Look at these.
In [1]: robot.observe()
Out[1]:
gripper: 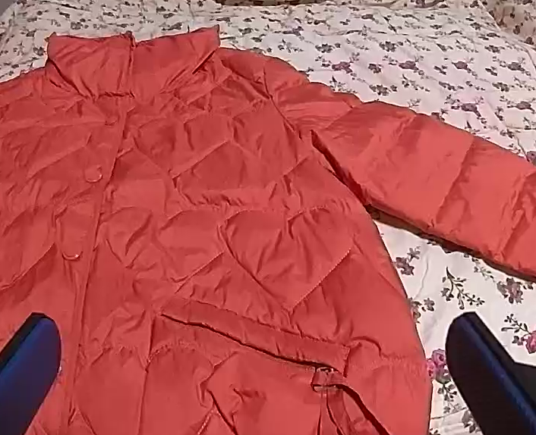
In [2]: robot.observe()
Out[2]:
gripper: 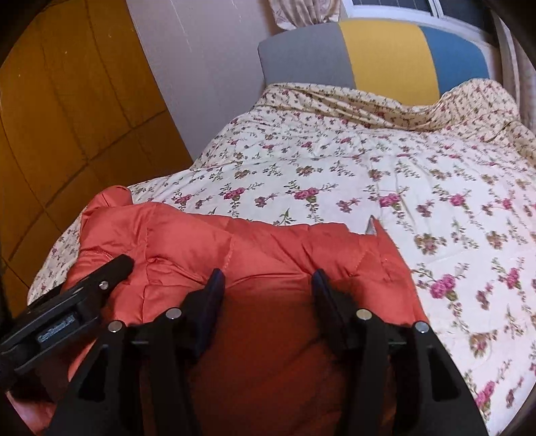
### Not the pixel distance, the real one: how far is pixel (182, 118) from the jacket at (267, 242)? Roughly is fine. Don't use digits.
Sixty-two inches

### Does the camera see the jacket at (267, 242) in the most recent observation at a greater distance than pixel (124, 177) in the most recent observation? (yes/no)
No

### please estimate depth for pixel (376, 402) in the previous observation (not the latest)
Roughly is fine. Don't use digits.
Eleven inches

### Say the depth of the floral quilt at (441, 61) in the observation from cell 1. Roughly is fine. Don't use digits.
Twenty-six inches

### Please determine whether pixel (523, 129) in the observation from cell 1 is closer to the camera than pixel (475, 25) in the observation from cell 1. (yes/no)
Yes

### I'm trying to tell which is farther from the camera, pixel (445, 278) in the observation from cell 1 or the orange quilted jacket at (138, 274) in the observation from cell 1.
Pixel (445, 278) in the observation from cell 1

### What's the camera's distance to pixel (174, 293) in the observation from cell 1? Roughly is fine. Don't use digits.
Twelve inches

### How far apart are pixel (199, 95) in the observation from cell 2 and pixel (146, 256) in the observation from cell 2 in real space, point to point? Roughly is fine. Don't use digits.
Fifty-six inches

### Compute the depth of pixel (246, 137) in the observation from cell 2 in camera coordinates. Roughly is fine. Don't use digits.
Twenty-five inches

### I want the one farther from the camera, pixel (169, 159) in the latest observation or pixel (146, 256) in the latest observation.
Pixel (169, 159) in the latest observation

